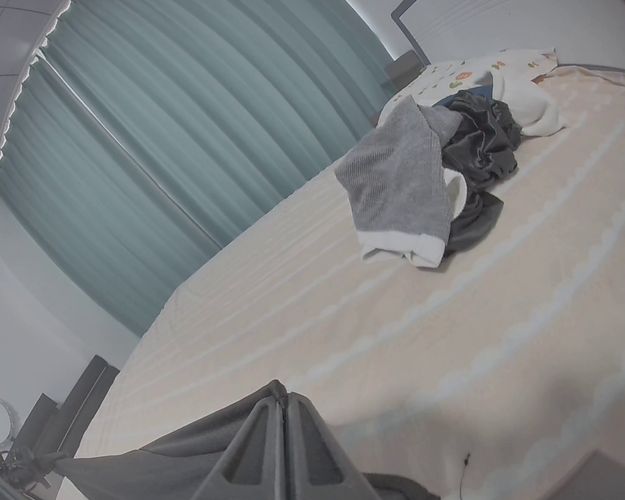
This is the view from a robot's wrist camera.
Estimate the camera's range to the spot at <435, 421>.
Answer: The spot at <435, 421> sits about 12.0 centimeters away.
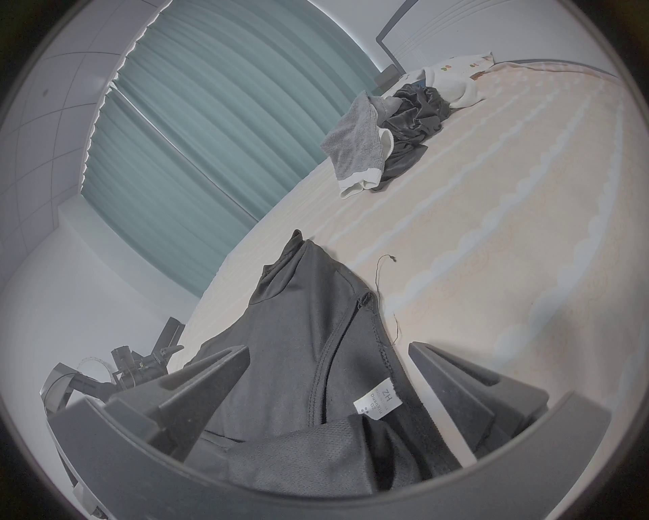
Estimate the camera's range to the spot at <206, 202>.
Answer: The spot at <206, 202> sits about 143.6 centimeters away.
